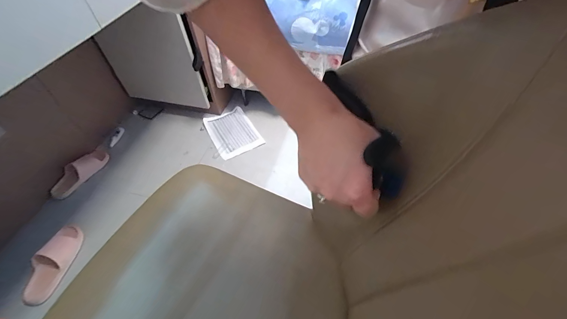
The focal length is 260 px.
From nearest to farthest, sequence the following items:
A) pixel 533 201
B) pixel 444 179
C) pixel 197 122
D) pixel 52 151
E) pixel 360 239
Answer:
pixel 533 201
pixel 444 179
pixel 360 239
pixel 52 151
pixel 197 122

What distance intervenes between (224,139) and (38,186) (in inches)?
30.98

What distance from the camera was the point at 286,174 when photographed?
1089mm

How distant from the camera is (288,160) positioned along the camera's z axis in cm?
112.7

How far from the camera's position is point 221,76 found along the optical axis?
1204mm

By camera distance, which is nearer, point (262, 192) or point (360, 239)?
point (360, 239)

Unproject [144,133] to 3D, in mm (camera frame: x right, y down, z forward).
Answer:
(-706, -134, 1342)

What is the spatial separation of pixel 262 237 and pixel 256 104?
1.07 metres

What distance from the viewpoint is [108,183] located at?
1.18m

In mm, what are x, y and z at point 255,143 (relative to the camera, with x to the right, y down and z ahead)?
(-130, -72, 1222)

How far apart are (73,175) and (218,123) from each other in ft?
2.16

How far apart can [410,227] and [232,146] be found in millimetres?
1046

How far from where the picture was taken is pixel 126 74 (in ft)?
3.04

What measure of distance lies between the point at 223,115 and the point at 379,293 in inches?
47.21

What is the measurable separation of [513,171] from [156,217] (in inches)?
22.16

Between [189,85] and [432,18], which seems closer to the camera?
[432,18]

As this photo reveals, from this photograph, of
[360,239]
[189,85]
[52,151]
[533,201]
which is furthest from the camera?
[189,85]

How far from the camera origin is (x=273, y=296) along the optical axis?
427 mm

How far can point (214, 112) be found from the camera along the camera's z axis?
1350 millimetres

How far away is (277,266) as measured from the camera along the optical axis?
0.44m

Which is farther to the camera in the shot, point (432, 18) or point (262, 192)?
point (262, 192)

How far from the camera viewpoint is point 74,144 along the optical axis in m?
1.10

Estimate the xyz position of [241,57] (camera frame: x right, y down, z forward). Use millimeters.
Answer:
(-36, -88, 228)
